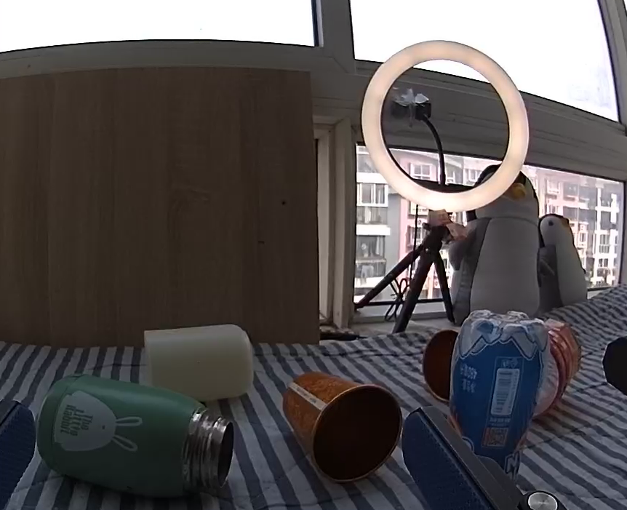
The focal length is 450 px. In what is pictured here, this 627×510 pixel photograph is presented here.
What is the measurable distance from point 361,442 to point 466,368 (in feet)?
0.347

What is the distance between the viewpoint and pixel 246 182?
607 mm

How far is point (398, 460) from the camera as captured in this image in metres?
0.318

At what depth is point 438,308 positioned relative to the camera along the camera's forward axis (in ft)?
2.585

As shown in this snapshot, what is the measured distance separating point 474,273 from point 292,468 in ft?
1.823

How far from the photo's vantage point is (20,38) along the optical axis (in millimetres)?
550

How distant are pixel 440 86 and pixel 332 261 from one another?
0.363 meters

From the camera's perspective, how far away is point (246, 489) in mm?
273

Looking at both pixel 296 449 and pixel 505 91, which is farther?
pixel 505 91

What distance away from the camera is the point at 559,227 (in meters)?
0.821

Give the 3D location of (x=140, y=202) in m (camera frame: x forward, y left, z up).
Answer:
(0.563, 0.228, 0.072)

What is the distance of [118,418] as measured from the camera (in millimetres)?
239

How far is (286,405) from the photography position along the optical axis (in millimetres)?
348

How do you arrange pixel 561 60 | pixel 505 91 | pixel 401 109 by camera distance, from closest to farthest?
pixel 505 91
pixel 401 109
pixel 561 60

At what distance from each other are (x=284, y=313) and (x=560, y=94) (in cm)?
84.9

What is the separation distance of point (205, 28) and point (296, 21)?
15.4 cm

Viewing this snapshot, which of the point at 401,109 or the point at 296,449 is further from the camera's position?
the point at 401,109

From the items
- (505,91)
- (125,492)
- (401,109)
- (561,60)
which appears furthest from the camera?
(561,60)

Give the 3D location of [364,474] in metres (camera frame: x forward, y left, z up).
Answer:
(0.294, -0.043, -0.155)

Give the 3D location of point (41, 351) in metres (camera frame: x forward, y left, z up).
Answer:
(0.465, 0.329, -0.119)

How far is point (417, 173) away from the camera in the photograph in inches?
27.99

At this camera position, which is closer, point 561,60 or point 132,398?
point 132,398

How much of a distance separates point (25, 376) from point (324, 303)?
479mm
